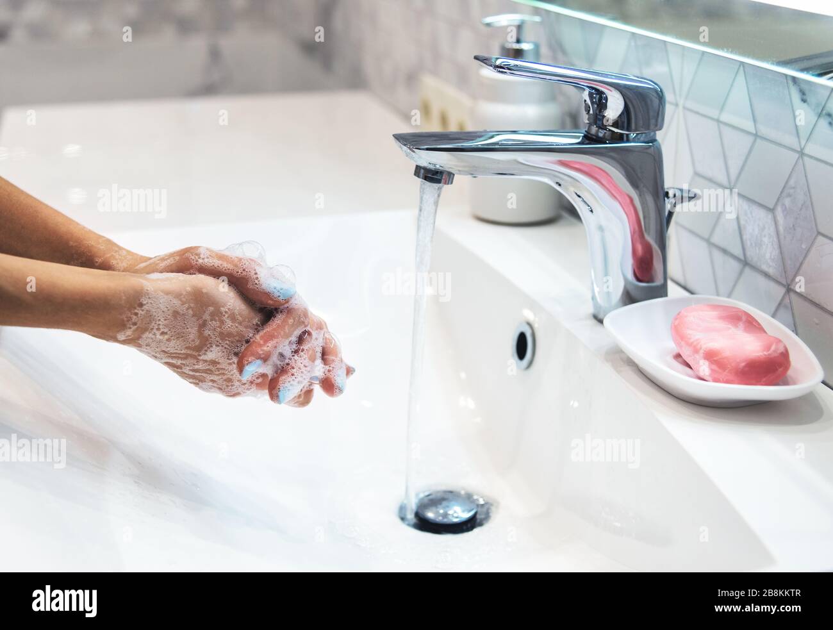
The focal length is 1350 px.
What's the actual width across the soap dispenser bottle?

6.5 cm

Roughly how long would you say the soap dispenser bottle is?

15.6 cm

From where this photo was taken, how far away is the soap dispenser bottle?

98.9 cm

